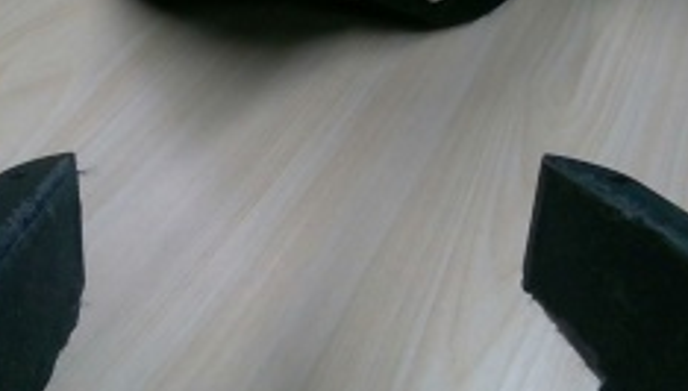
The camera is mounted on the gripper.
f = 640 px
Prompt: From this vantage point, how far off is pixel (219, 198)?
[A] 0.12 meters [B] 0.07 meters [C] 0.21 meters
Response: C

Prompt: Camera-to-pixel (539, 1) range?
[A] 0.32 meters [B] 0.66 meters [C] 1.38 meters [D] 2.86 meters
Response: A

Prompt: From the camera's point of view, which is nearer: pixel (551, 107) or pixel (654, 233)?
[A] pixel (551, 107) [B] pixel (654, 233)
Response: B

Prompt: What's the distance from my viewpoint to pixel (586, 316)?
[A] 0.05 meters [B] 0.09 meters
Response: B

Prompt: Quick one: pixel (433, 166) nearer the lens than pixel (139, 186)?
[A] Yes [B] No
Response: B

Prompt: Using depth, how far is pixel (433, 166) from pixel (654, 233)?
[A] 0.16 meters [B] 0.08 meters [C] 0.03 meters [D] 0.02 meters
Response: A

